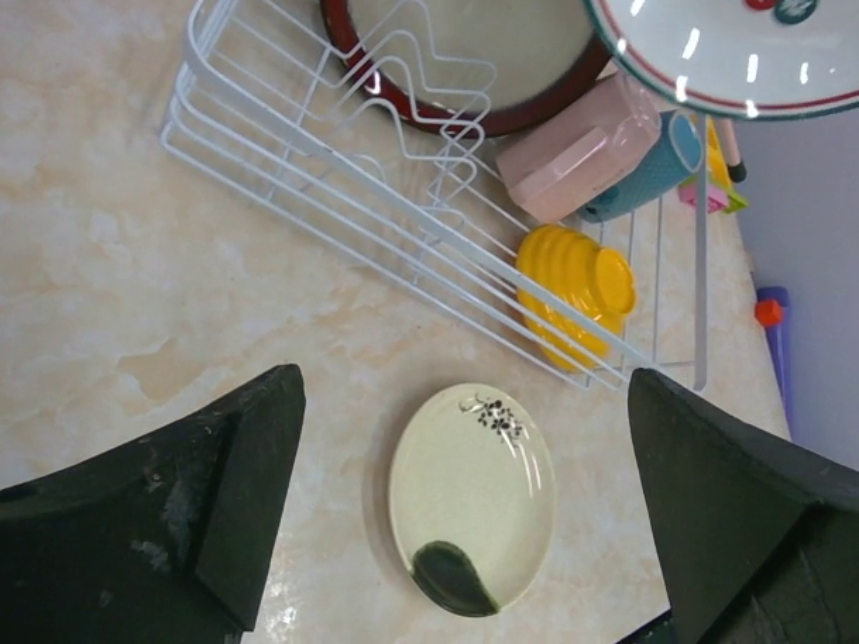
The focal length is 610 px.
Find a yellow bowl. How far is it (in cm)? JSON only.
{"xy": [581, 271], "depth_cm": 46.4}
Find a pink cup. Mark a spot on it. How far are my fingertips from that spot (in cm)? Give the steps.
Where the fingertips would meet: pixel (461, 385), depth: about 14.9 cm
Pink cup: pixel (586, 147), depth: about 43.2 cm
Ahead = object depth - fingertip depth = 43.2 - 14.9 = 28.3 cm
Right of the fingertips: about 8.8 cm
Down from the fingertips: about -13.2 cm
Distance = sqrt(ahead^2 + right^2 + down^2) = sqrt(28.3^2 + 8.8^2 + (-13.2)^2) = 32.4 cm
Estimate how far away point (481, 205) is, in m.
0.509
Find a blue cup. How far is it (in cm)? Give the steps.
Location: (669, 164)
Edge pixels: (612, 218), (693, 127)
Apparent size = sqrt((693 - 612)^2 + (218 - 127)^2) = 122 px
True size: about 9.9 cm
Depth = focal length * true size / apparent size = 610 * 9.9 / 122 = 49.5 cm
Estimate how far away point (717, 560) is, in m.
0.096
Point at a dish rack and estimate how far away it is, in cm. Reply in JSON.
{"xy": [404, 165], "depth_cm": 46.0}
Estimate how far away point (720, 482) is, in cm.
9.5
